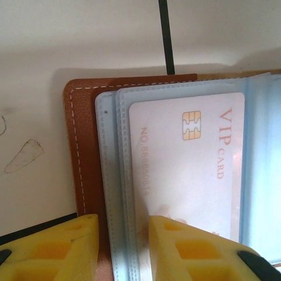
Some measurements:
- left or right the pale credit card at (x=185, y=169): right
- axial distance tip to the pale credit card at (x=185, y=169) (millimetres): 11
